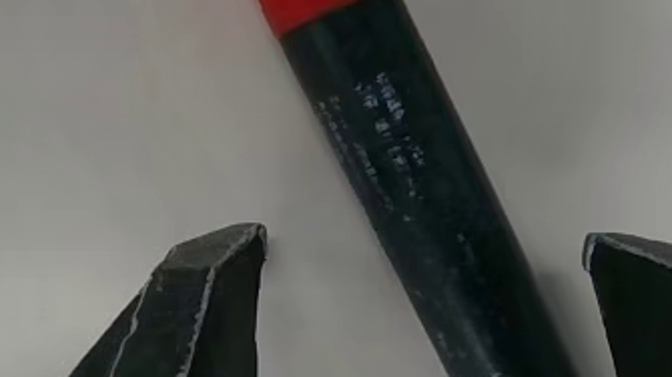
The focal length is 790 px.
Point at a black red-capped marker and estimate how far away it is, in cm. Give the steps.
Location: (398, 155)
Edges: (358, 195), (468, 141)
Apparent span = sqrt((468 - 358)^2 + (195 - 141)^2) = 123 px
Actual span ≈ 1.7 cm
Distance = focal length * actual span / apparent span = 790 * 1.7 / 123 = 10.9 cm
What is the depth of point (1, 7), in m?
0.105
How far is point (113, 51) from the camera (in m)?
0.109
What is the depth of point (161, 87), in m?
0.112
